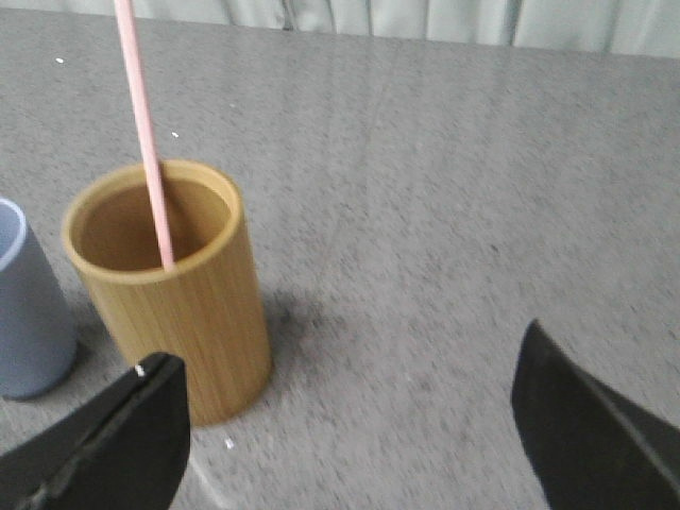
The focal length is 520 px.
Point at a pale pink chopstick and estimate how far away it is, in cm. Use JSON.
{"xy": [135, 84], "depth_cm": 25.6}
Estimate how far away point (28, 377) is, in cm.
30.8
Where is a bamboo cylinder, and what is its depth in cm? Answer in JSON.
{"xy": [197, 312], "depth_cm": 24.0}
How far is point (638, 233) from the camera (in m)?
0.412
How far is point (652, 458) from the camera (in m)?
0.070
